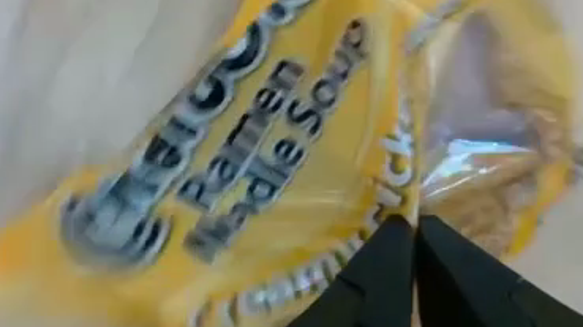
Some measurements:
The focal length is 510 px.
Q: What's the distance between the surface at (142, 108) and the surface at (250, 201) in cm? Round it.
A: I'd say 5 cm.
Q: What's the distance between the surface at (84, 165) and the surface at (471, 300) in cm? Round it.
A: I'd say 11 cm.
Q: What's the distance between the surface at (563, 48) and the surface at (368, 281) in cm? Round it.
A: I'd say 13 cm.
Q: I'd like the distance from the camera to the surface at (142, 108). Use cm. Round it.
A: The depth is 15 cm.
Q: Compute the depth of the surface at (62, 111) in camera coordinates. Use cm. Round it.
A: It's 14 cm away.
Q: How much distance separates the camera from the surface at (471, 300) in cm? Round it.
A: Its depth is about 7 cm.
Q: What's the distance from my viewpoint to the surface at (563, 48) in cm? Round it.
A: I'd estimate 16 cm.
